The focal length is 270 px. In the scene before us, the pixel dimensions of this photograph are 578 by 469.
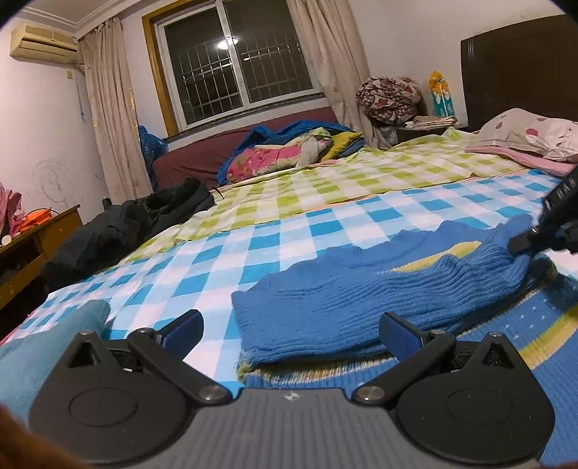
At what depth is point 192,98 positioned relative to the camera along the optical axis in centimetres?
210.6

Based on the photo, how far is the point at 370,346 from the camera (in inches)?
7.43

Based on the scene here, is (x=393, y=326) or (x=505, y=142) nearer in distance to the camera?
(x=393, y=326)

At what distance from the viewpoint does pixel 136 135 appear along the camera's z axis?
6.210 ft

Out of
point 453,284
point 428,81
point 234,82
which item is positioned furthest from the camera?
point 234,82

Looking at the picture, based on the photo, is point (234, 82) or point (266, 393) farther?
point (234, 82)

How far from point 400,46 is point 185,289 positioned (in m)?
2.486

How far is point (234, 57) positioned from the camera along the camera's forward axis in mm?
1958

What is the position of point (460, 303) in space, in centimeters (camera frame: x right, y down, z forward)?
(13.9, 4.3, 18.8)

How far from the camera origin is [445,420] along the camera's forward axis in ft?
0.144

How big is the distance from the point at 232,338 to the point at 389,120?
1.961 meters

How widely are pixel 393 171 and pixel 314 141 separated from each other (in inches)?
42.77

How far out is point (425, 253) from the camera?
0.300 m

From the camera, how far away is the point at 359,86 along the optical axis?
1.852 meters

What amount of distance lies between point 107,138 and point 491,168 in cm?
256.4

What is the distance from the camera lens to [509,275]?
0.631 ft

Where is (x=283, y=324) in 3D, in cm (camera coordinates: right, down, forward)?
(-0.7, 6.4, 22.8)

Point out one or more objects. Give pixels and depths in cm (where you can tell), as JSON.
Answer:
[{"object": "barred window", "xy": [234, 61]}, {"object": "dark headboard", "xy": [517, 69]}, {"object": "blue-and-white checked sheet", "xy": [252, 238], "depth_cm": 51.5}]
